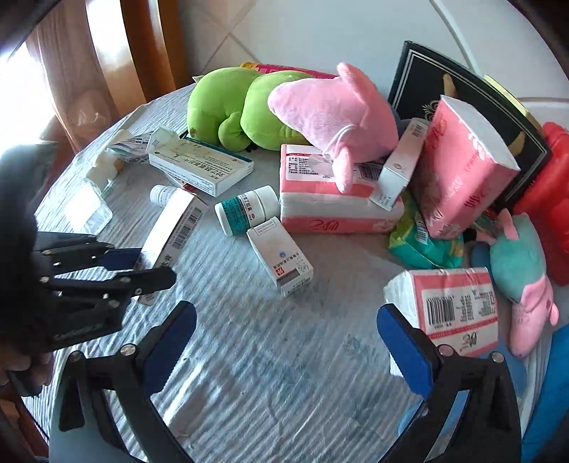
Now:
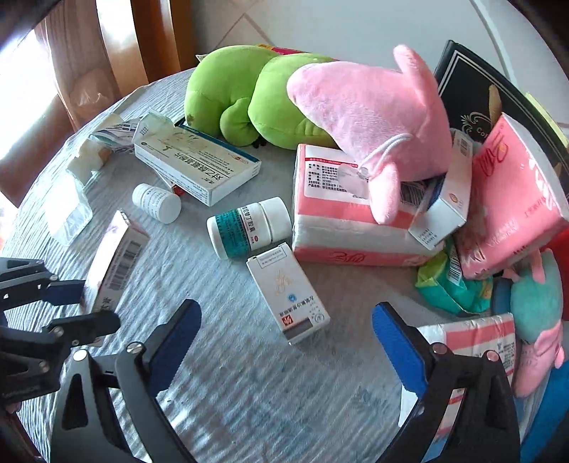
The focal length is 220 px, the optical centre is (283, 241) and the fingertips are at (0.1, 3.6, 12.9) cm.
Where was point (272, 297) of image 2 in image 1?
[267, 255]
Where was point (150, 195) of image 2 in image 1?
[166, 192]
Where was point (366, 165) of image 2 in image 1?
[328, 152]
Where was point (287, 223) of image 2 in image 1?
[276, 203]
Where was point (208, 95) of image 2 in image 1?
[207, 112]
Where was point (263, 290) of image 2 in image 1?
[260, 252]
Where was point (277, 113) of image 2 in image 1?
[263, 121]
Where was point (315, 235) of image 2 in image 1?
[296, 207]
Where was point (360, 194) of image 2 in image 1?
[327, 174]
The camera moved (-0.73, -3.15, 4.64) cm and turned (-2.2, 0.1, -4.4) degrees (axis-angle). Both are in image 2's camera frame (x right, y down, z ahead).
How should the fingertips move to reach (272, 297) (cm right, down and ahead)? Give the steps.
Same point in image 1: (267, 255)
Lens distortion: small
Corrected for the turn = (267, 255) rotated by (2.2, -0.1, 4.4) degrees = (266, 245)
Parallax in y = 245 - 297 = -52 px
Pixels from centre = 245 - 241 = 4 px
Depth = (focal length * move down - pixels from centre * move ahead) / parallax = (220 * (-3.15) - 4 * 4.64) / (-52) = (-693 - 18.56) / (-52) = -711.56 / (-52) = 13.7 cm
Right of the camera = (x - centre x) * depth / focal length = (272 - 283) * 13.7 / 220 = -0.7 cm
Down from the camera = (y - centre y) * depth / focal length = (297 - 241) * 13.7 / 220 = 3.5 cm
From the fingertips = (right, down, depth) - fingertips = (-0.7, 3.5, 13.7) - (0.1, 3.6, 12.9) = (-0.8, -0.1, 0.8) cm
If I closed now, would that point be between the fingertips? maybe
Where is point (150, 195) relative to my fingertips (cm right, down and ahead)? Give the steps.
Same point in image 1: (166, 192)
Lens distortion: too large to triangulate
Estimated depth ≈ 16.5 cm
Right of the camera ≈ -11.8 cm
Down from the camera ≈ -4.1 cm
From the fingertips = (right, down, depth) - fingertips = (-11.8, -4.1, 16.5) - (0.1, 3.6, 12.9) = (-11.9, -7.7, 3.6) cm
If I closed now, would that point be between the fingertips? no
